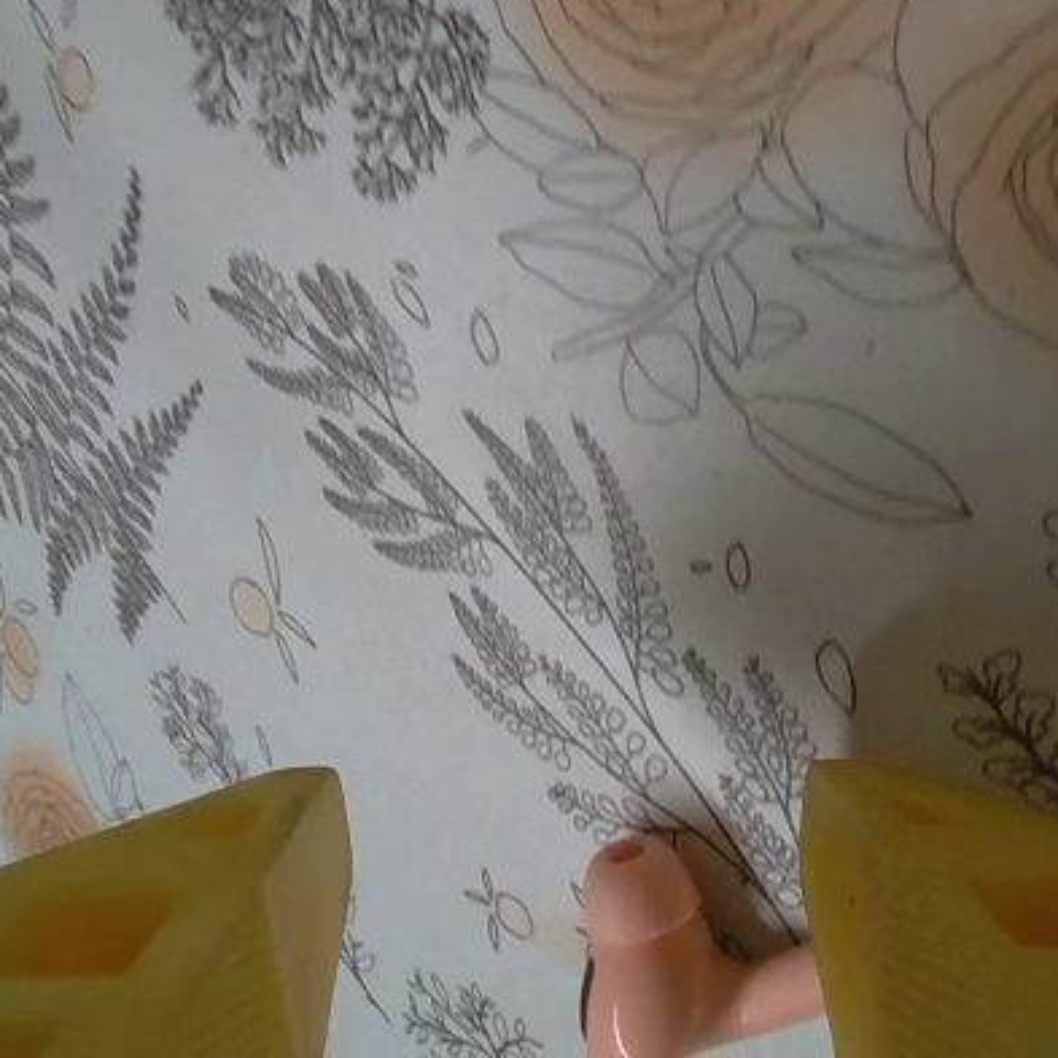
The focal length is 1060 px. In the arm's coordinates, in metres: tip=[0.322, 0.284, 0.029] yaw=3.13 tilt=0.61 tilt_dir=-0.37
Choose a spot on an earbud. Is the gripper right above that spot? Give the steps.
Earbud: pixel (639, 940)
Where the gripper would land: (666, 724)
Gap right in the image ≈ 0.002 m
Gap up in the image ≈ -0.019 m
Image right, in the arm's axes = (cos(yaw), sin(yaw)) = (cos(3.13), sin(3.13)) = (-1.000, 0.012)
Image up, in the arm's axes = (-sin(yaw), cos(yaw)) = (-0.012, -1.000)
Move = gap right × image right + gap up × image up = 0.002 × (-1.000, 0.012) + (-0.019) × (-0.012, -1.000) = (-0.002, 0.019) m
New position = tip + move = (0.322, 0.284) + (-0.002, 0.019) = (0.320, 0.303) m
Distance to move = √((-0.002)² + 0.019²) = 0.019 m
Lined up (within 0.02 m)? 0.019 < 0.02, so yes
